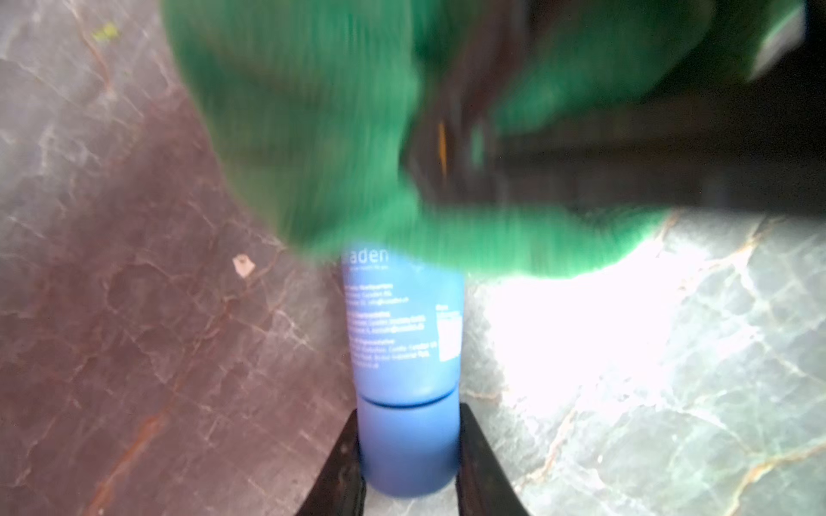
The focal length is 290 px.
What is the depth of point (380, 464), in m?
0.071
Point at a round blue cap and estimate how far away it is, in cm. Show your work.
Location: (408, 439)
Endpoints: (359, 448), (458, 440)
Size in pixels = sqrt((458 - 359)**2 + (448 - 440)**2) = 99 px
Real size ~ 2.5 cm
Distance = focal length * real size / size in pixels = 290 * 2.5 / 99 = 7.3 cm
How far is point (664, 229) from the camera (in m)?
0.090
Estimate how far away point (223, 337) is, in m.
0.101
